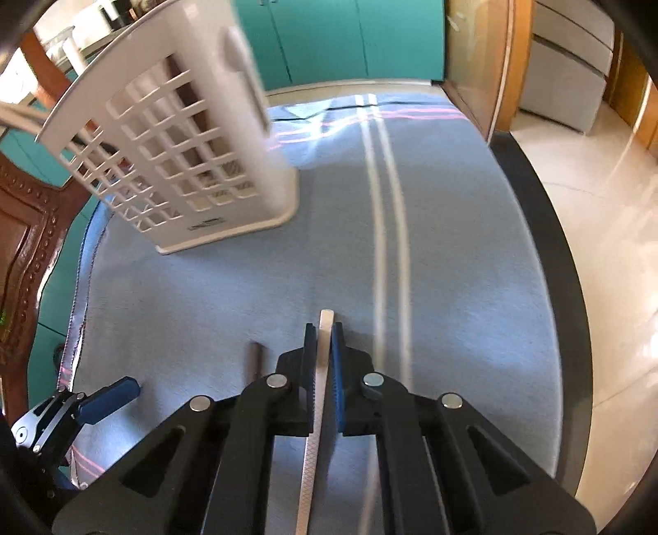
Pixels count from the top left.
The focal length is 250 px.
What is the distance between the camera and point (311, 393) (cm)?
It's about 7.6 cm away.
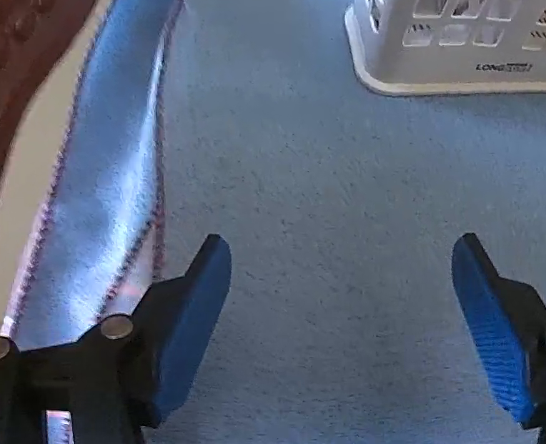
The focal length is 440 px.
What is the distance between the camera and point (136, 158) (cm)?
It's about 16.8 cm away.
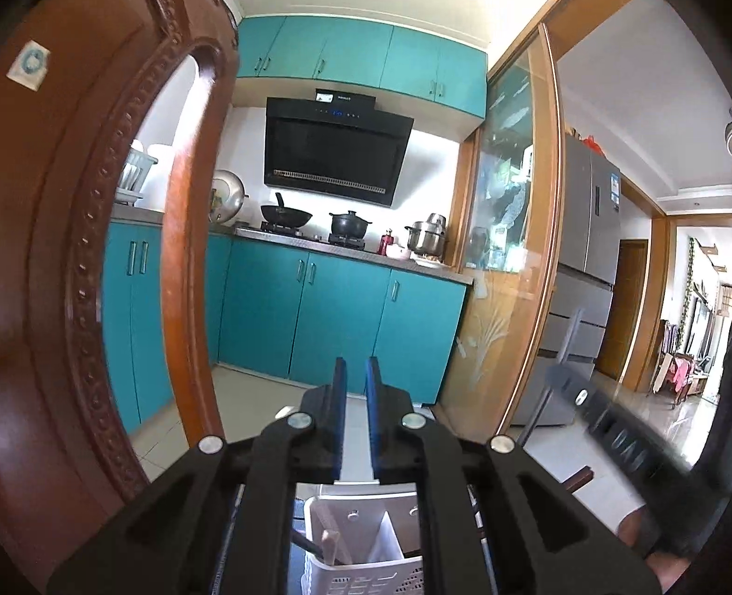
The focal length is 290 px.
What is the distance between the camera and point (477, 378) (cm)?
It's about 117.1 cm away.
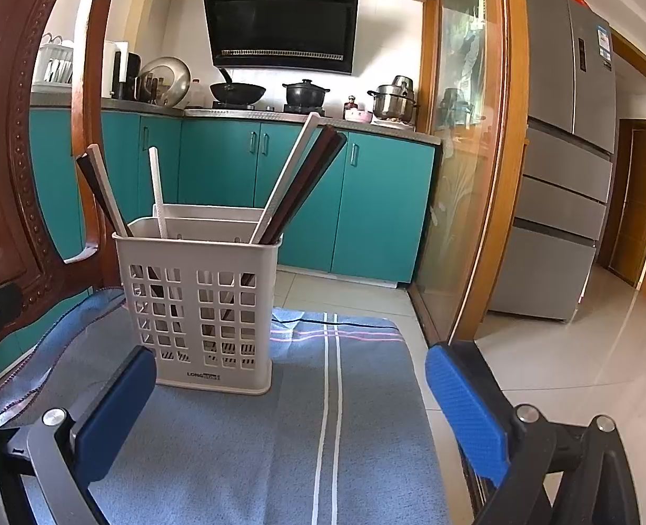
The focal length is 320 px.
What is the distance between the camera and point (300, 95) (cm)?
It's about 155.7 cm away.
